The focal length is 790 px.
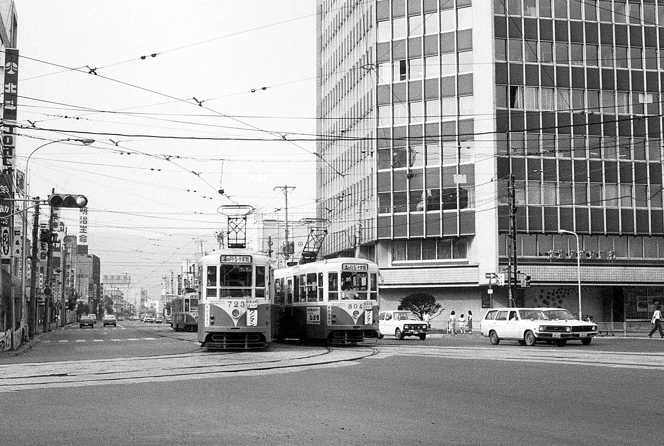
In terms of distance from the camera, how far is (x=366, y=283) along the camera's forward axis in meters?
29.0

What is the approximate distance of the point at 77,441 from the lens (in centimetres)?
839

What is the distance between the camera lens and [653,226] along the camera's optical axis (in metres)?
56.7

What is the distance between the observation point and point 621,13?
5718 cm

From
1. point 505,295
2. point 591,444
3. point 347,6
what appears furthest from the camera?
point 347,6

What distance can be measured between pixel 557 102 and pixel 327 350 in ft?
118

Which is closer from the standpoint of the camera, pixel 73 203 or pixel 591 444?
pixel 591 444

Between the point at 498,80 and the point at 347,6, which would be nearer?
the point at 498,80

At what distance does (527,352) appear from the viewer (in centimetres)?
2471

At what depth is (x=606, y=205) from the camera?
5593cm

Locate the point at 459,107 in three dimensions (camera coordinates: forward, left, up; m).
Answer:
(56.09, -9.01, 8.15)

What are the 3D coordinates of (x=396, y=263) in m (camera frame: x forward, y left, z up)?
(58.50, -4.76, -3.02)

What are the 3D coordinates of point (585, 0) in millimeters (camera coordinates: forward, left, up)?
(56762, -18179, 15927)

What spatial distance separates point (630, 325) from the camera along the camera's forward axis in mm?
56453

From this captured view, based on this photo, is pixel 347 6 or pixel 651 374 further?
pixel 347 6

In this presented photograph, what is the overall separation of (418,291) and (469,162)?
32.7ft

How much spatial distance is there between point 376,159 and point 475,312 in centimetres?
1340

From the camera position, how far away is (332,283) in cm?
2852

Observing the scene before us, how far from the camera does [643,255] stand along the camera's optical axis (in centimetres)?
5675

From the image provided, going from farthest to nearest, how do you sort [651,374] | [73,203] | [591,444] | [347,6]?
1. [347,6]
2. [73,203]
3. [651,374]
4. [591,444]

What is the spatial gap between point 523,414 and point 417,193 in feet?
156

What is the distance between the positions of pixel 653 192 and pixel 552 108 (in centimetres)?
970

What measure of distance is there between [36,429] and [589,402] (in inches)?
292
